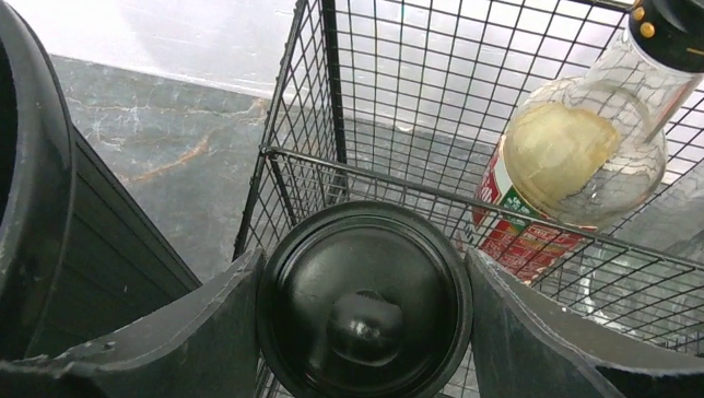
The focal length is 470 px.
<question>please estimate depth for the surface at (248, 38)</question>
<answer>Looks like 40.9 cm.</answer>
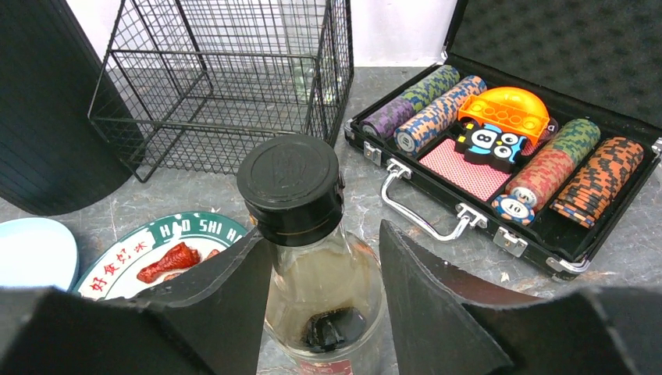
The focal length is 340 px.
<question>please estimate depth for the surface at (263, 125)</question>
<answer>Looks like 51.2 cm.</answer>
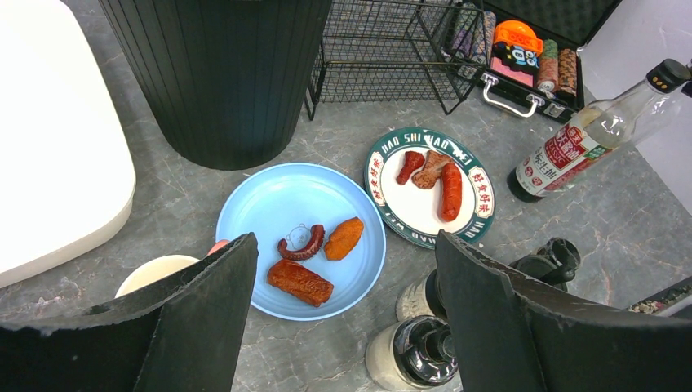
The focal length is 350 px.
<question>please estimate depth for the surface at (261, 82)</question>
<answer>Looks like 33.7 cm.</answer>
